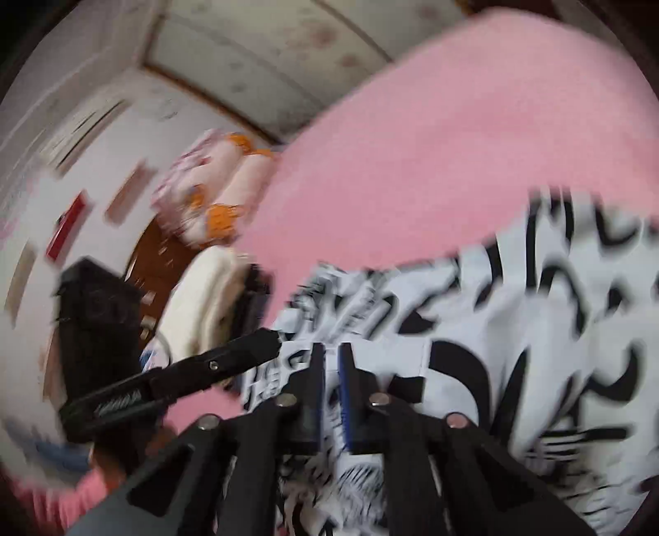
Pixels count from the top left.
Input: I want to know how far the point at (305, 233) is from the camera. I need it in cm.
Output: approximately 56.4 centimetres
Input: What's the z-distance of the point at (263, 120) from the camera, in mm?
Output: approximately 2057 millimetres
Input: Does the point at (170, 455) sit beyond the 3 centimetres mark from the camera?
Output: yes
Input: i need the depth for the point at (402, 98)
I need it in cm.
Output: approximately 54.8 centimetres
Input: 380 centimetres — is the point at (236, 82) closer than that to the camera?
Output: yes
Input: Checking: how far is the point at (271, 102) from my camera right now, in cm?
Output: approximately 186.2 centimetres
